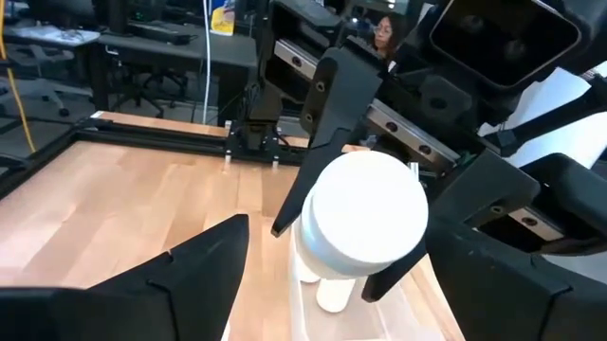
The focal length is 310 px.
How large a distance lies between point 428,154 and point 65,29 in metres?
2.37

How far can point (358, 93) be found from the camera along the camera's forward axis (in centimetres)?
13.7

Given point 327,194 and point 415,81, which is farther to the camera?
point 415,81

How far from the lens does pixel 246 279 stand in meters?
0.41

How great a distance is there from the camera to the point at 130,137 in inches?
26.55

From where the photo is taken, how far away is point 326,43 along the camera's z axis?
15.7 cm

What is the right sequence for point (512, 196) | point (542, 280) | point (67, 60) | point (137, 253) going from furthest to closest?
point (67, 60)
point (137, 253)
point (512, 196)
point (542, 280)

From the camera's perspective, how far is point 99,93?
6.723 feet

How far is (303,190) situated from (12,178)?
579 mm

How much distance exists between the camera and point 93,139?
65.3 cm

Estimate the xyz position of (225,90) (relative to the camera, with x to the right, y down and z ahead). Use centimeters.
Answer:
(-27.4, -28.2, 103.2)

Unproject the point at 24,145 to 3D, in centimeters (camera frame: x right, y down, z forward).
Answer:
(-207.1, -21.0, 222.7)

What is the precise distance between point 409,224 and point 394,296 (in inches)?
15.65

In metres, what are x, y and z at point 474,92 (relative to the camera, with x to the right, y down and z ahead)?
(0.079, -0.038, 0.143)

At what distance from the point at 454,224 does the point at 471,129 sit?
0.244 ft

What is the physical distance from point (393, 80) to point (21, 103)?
3.66 m

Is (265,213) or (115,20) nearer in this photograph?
(265,213)

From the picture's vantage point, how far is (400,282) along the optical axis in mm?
469

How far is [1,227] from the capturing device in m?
0.41

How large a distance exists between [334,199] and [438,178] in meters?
0.08

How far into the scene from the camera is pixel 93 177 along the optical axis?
54.2 cm

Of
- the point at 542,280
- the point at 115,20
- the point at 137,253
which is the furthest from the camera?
the point at 115,20

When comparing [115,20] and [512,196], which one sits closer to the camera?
[512,196]
